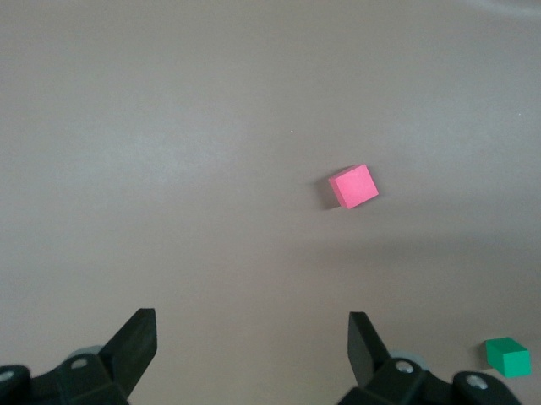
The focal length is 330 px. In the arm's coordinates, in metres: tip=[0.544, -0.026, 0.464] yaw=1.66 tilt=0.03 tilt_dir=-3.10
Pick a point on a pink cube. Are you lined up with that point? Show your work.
Pink cube: pixel (354, 186)
Going straight down, the gripper lands at: (268, 225)
Error right in the image ≈ 0.153 m
Error up in the image ≈ 0.070 m
Image right, in the arm's axes = (cos(yaw), sin(yaw)) = (cos(1.66), sin(1.66)) = (-0.089, 0.996)
Image up, in the arm's axes = (-sin(yaw), cos(yaw)) = (-0.996, -0.089)
Move = error right × image right + error up × image up = 0.153 × (-0.089, 0.996) + 0.070 × (-0.996, -0.089) = (-0.083, 0.146) m
New position = tip + move = (0.544, -0.026) + (-0.083, 0.146) = (0.461, 0.120) m
Length of the move = √((-0.083)² + 0.146²) = 0.168 m
Lined up (within 0.02 m)? 0.168 ≥ 0.02, so no
